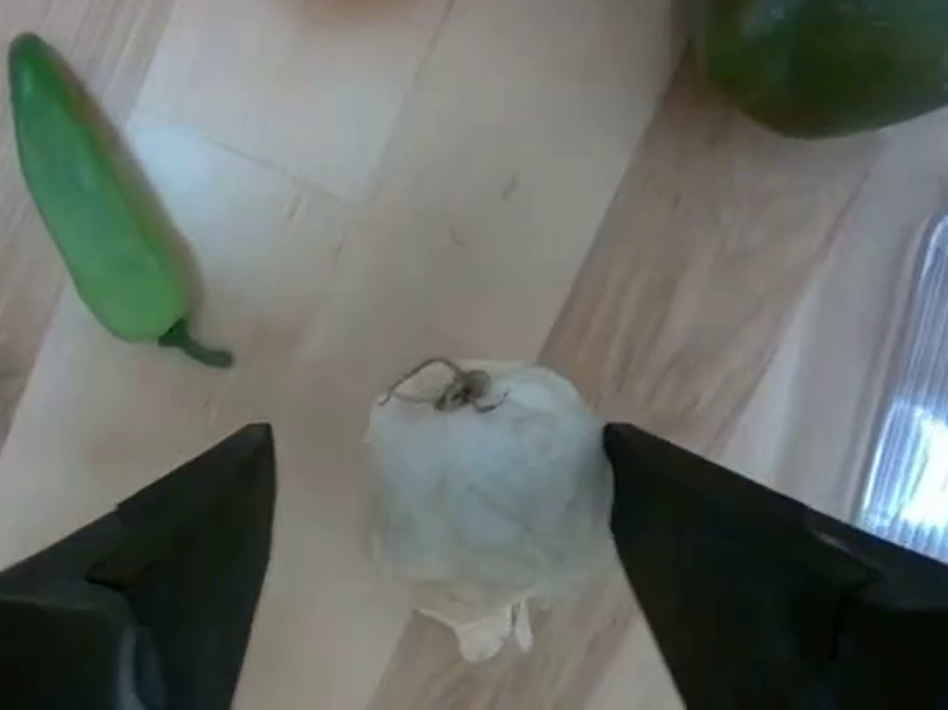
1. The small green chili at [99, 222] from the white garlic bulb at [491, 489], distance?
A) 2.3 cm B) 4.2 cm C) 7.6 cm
C)
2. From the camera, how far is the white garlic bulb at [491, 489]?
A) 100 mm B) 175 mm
A)
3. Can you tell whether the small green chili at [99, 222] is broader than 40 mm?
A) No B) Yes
A)
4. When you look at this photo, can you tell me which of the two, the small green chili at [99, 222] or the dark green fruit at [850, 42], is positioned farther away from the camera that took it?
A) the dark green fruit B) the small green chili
B)
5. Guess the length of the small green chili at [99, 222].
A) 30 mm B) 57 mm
B)
